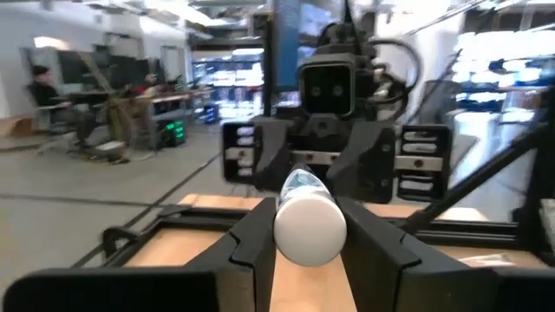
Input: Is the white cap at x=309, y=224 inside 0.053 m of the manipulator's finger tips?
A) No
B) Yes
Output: B) Yes
